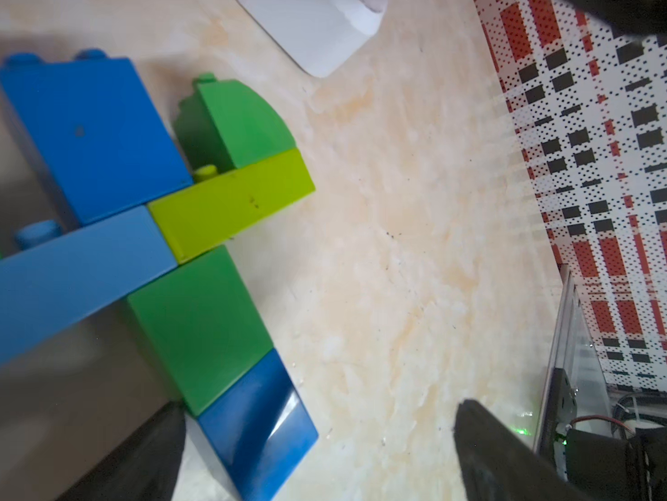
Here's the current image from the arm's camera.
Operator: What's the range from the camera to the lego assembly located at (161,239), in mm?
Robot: About 87 mm from the camera.
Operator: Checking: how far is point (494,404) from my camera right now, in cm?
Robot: Estimated at 29.1 cm.
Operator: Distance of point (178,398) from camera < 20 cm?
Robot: Yep
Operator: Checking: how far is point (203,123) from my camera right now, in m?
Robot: It's roughly 0.108 m from the lens.
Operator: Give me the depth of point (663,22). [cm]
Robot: 11.2 cm, roughly.
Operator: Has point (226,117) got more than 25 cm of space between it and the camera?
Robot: Nope
